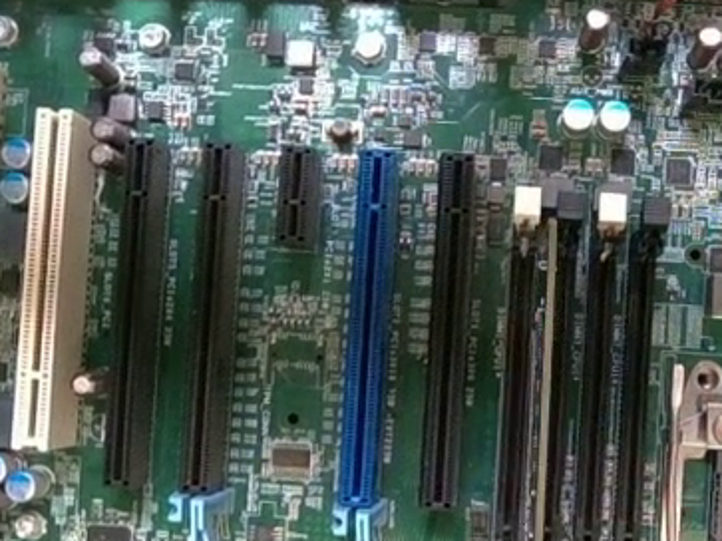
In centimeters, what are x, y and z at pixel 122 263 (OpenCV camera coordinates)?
(-6.0, -0.1, 21.1)

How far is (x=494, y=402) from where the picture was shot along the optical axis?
0.199 m

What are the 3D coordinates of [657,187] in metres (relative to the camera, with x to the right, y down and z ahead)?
(0.077, -0.022, 0.200)

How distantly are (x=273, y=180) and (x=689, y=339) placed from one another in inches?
4.62

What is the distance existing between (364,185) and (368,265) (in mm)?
20

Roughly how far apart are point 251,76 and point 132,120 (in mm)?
34

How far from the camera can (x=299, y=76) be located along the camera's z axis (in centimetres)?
22.0

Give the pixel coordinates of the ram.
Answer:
(545, 392)

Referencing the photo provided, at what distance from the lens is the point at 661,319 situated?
195 mm

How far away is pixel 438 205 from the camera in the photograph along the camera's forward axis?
0.199 metres

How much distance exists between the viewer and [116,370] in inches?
8.18

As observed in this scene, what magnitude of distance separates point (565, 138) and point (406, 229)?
4.8 cm

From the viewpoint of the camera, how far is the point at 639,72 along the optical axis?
0.202m

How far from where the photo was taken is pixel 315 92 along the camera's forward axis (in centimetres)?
21.8

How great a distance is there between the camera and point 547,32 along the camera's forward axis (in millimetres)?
210
